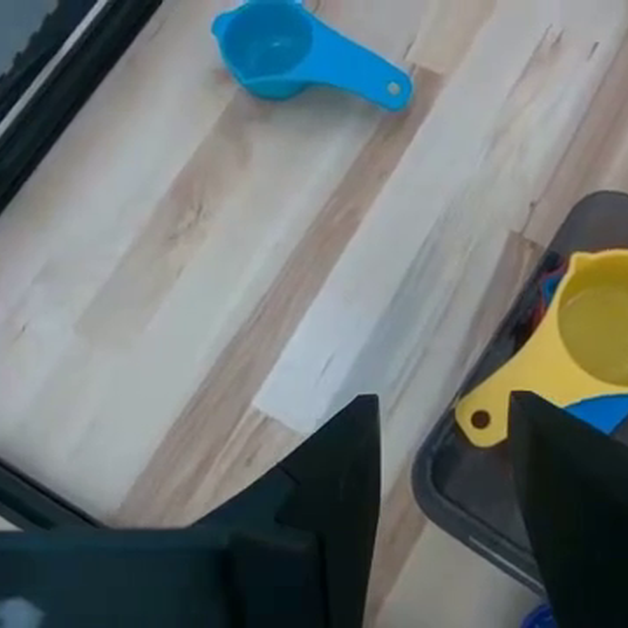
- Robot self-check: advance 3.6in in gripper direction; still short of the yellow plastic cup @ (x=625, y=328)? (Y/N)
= Y
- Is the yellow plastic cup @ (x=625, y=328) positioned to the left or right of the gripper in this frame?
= right
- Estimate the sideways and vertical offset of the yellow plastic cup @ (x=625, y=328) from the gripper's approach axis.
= 5.2in to the right and 2.7in down
